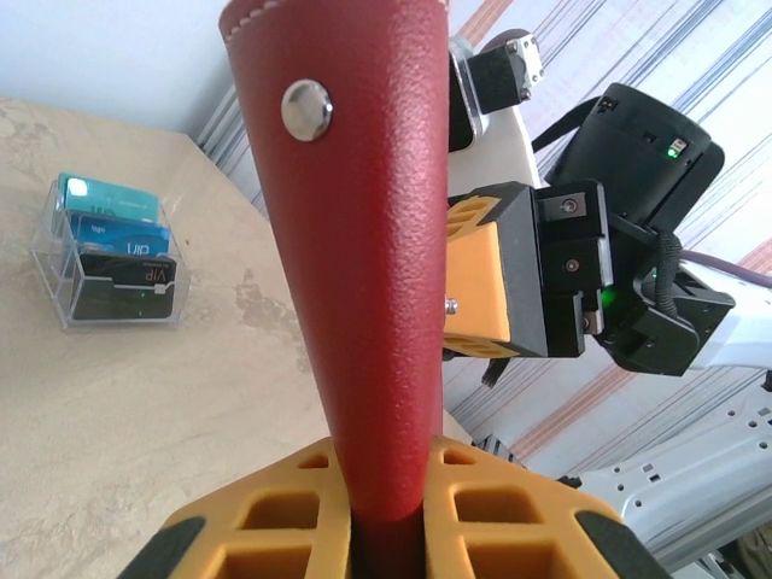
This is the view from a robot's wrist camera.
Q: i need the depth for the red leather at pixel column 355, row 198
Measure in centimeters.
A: approx. 5 centimeters
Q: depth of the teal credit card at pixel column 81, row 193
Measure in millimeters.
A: approx. 409 millimeters
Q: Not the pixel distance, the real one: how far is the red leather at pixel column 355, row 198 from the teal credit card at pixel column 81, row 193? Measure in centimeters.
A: approx. 45 centimeters
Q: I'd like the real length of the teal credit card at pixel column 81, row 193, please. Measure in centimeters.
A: approx. 9 centimeters
